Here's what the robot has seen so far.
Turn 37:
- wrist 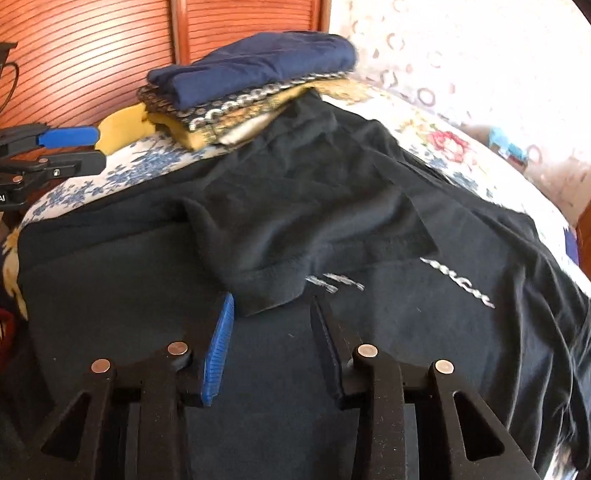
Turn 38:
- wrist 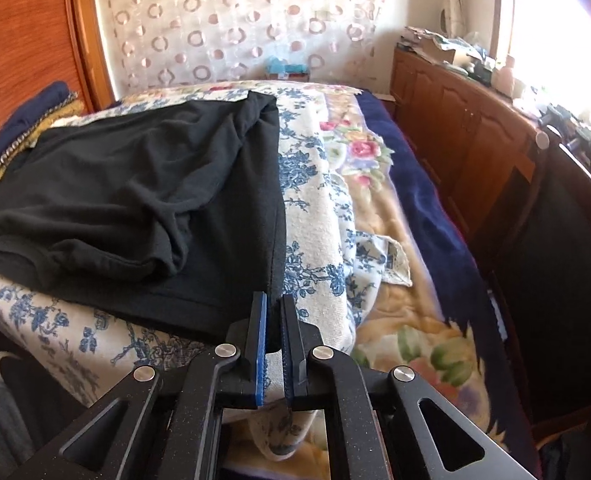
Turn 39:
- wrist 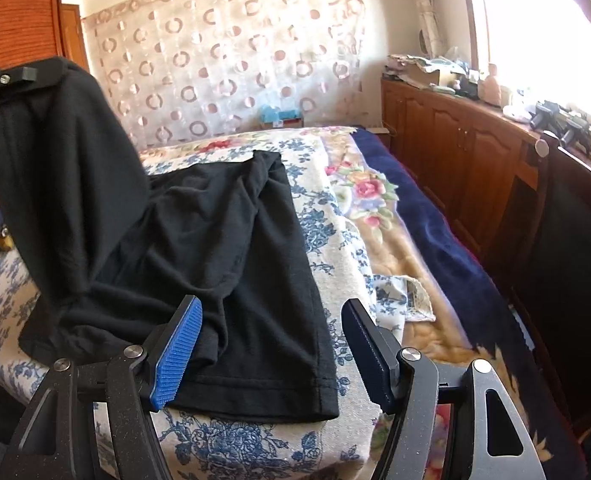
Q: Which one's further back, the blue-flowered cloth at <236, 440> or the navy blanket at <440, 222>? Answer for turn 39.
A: The navy blanket
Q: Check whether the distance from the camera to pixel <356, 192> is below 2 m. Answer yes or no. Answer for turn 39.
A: Yes
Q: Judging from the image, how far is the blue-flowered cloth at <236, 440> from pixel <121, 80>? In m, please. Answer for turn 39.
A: 2.497 m
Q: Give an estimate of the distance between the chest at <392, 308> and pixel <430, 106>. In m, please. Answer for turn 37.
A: 2.011 m
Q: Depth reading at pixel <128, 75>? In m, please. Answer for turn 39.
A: 1.530 m
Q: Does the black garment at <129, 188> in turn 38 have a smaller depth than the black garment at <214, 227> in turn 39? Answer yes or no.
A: Yes
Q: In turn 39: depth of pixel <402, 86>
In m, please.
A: 1.499 m
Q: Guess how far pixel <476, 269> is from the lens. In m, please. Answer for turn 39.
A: 0.478 m
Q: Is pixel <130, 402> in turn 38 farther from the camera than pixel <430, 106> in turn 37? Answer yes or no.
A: No
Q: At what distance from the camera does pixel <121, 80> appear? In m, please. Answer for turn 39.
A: 1.544 m
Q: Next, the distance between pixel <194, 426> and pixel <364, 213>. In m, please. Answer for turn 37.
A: 0.181 m
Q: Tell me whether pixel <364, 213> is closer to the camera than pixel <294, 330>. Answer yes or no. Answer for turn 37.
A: No
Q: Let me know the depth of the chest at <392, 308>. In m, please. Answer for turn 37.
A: 0.154 m
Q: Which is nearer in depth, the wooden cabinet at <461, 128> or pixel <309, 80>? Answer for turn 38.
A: The wooden cabinet at <461, 128>
